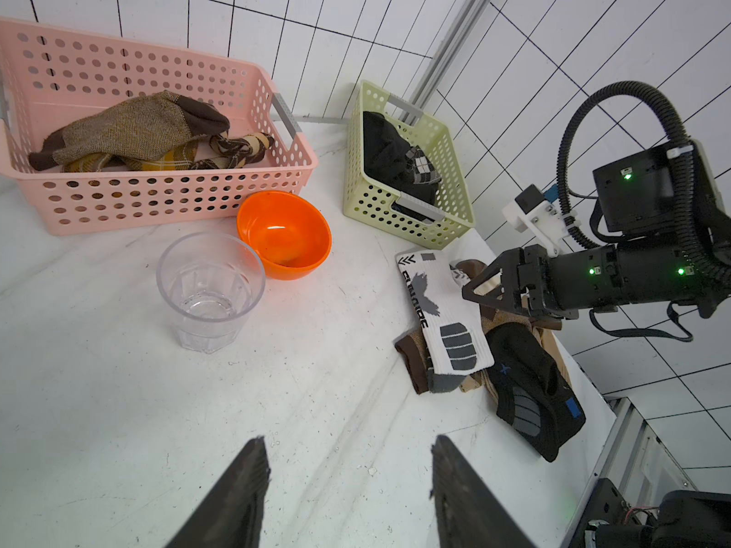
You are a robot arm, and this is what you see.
the orange bowl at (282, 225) from gripper fingertips: 33.0cm
L/R offset from the jaws to the white sock: 15.4cm to the right
fingertip-to-green basket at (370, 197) distance: 39.7cm
the white sock forward offset from fingertips along the tool axis: 29.3cm
